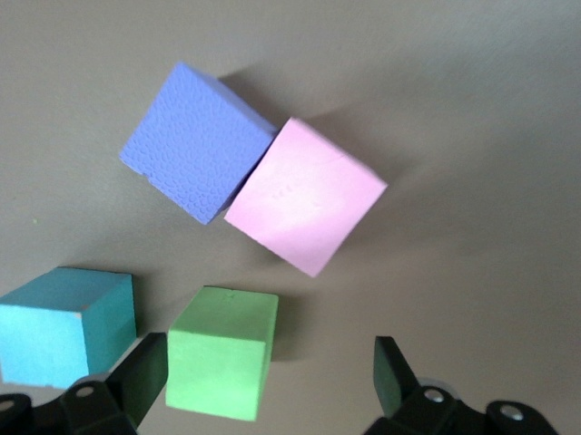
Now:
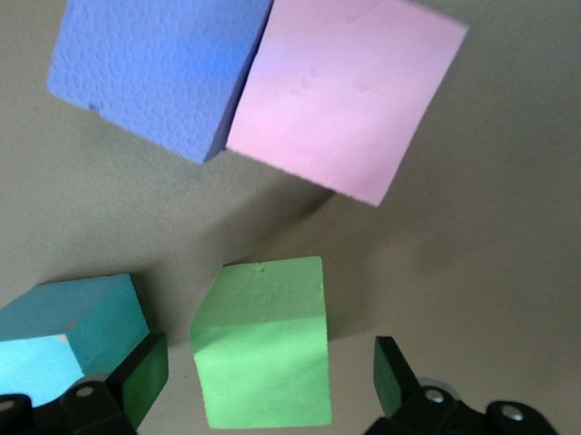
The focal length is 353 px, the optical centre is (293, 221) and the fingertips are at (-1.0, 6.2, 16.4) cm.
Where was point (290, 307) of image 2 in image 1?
[243, 330]
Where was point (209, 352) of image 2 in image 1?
[179, 349]
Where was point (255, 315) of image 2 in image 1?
[218, 330]
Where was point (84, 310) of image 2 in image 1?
[95, 297]
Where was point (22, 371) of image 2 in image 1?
[40, 332]
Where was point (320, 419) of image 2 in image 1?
[246, 415]
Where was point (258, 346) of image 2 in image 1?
[214, 353]
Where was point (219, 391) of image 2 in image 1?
[179, 379]
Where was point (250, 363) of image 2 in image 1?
[206, 364]
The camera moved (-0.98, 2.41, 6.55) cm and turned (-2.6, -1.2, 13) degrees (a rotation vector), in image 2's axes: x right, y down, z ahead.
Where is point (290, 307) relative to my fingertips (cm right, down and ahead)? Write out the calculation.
In image 1: (243, 330)
Lens distortion: small
Corrected for the turn = (243, 330) rotated by (2.6, 1.2, -13) degrees = (275, 320)
Disparity in x = 275 - 290 = -15 px
Pixels from centre = 275 - 293 = -18 px
Depth = (focal length · move right - pixels from centre · move ahead) / disparity = (353 · (-0.98) - (-18) · 6.55) / (-15) = (-345.94 - (-117.9)) / (-15) = -228.04 / (-15) = 15.2 cm
Right of the camera = (x - centre x) · depth / focal length = (290 - 293) · 15.2 / 353 = -0.1 cm
Down from the camera = (y - centre y) · depth / focal length = (307 - 221) · 15.2 / 353 = 3.7 cm
Offset = (right, down, depth) - fingertips = (-0.1, 3.7, 15.2) - (-1.0, 6.2, 16.4) = (0.9, -2.5, -1.2) cm
Would closing now pinch that exact spot? no
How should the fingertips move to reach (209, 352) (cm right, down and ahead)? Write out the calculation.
In image 1: (179, 349)
Lens distortion: small
Corrected for the turn = (179, 349) rotated by (2.6, 1.2, -13) degrees = (218, 352)
Disparity in x = 218 - 209 = 9 px, too small to triangulate
Estimated depth ≈ 15.3 cm
Right of the camera = (x - centre x) · depth / focal length = (209 - 293) · 15.3 / 353 = -3.6 cm
Down from the camera = (y - centre y) · depth / focal length = (352 - 221) · 15.3 / 353 = 5.7 cm
Offset = (right, down, depth) - fingertips = (-3.6, 5.7, 15.3) - (-1.0, 6.2, 16.4) = (-2.6, -0.5, -1.1) cm
Would closing now pinch that exact spot? maybe
